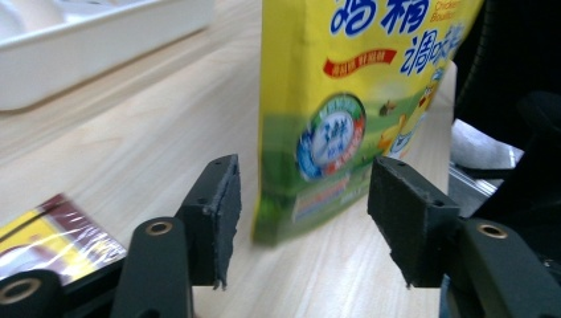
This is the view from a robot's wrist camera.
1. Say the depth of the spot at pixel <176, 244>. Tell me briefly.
Seen from the camera, the spot at pixel <176, 244> lies at a depth of 6 cm.
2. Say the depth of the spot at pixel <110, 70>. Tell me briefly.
Seen from the camera, the spot at pixel <110, 70> lies at a depth of 22 cm.
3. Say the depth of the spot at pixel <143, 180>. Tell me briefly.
Seen from the camera, the spot at pixel <143, 180> lies at a depth of 18 cm.
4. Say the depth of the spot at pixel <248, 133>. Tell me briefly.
Seen from the camera, the spot at pixel <248, 133> lies at a depth of 23 cm.
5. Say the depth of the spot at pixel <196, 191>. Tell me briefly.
Seen from the camera, the spot at pixel <196, 191> lies at a depth of 8 cm.
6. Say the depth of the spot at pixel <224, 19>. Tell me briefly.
Seen from the camera, the spot at pixel <224, 19> lies at a depth of 33 cm.
